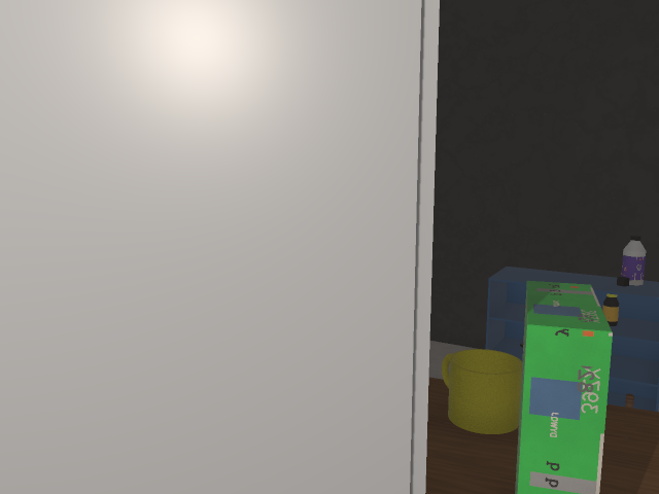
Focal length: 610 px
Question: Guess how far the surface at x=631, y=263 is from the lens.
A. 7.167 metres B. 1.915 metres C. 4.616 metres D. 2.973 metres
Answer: B.

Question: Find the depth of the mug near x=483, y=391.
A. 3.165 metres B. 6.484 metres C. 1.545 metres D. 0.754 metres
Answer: D.

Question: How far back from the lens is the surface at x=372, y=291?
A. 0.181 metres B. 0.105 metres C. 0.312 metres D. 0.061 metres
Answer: C.

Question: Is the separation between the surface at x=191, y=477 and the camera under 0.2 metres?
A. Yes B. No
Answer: B.

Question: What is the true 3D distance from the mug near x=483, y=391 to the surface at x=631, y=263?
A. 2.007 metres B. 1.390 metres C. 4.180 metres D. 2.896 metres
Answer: B.

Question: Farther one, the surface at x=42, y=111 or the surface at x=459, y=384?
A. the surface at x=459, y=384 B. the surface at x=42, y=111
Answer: A.

